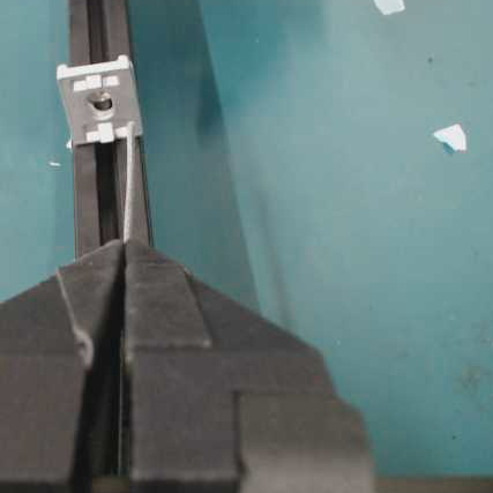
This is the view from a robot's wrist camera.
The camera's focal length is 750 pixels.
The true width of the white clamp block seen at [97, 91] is 2 centimeters.
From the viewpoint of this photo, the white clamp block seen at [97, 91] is 20 centimeters away.
